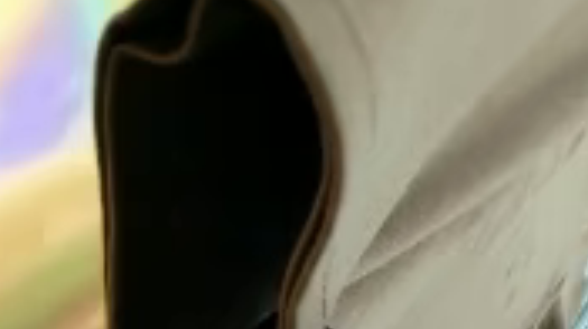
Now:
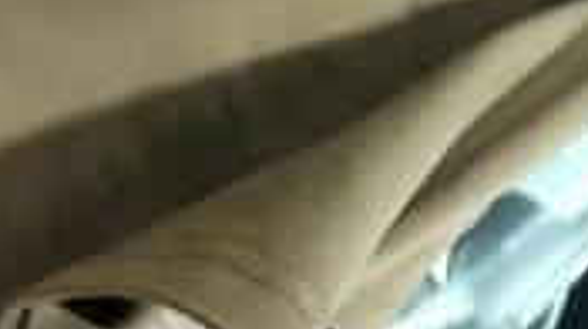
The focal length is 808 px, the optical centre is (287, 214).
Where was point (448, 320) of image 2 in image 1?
out of view
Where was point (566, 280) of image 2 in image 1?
out of view
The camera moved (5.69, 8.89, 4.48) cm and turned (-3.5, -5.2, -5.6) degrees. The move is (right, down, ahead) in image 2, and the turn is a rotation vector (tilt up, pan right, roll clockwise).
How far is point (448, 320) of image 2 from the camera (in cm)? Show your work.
Match in image 1: out of view, so can't triangulate
Depth by eye ≈ 56.1 cm
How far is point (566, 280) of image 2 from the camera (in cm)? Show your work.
Match in image 1: out of view, so can't triangulate
Depth by eye ≈ 69.7 cm
